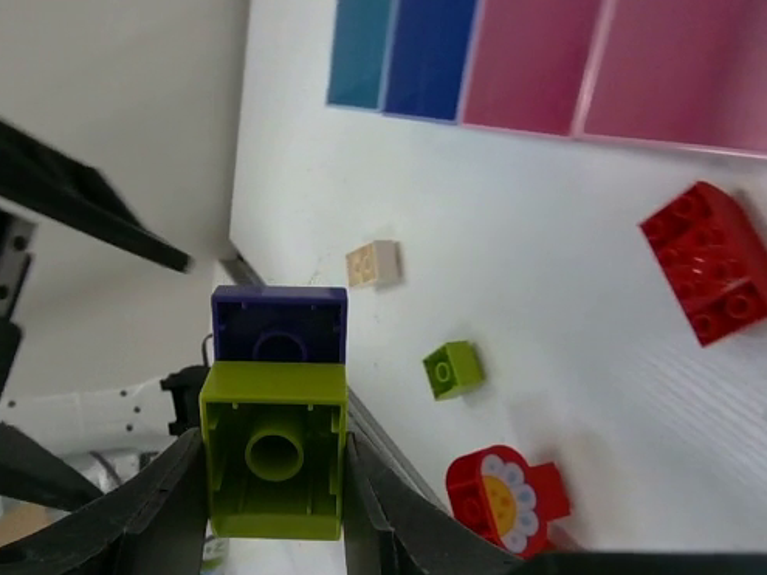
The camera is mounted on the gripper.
**Question:** In this photo, which way must the lime green lego seen at (271, 414) travel vertically to reach the red lego seen at (722, 273): up or down?
**Answer:** up

**Question:** If the gripper picked up the red lego seen at (722, 273), would it bring it closer to the camera or farther from the camera to place it at the lime green lego seen at (271, 414)?
**Answer:** closer

**Question:** So if the lime green lego seen at (271, 414) were to go to where the dark purple lego seen at (264, 324) is, what's that move in the camera's left/right, up/down and forward/back? Report lengths in inches. Count right and up and forward as positive.
**Answer:** -0.1, 0.8, 0.4

**Question:** To get the red lego seen at (722, 273) over to the dark purple lego seen at (264, 324), would it have to go right or left in the image?
**Answer:** left

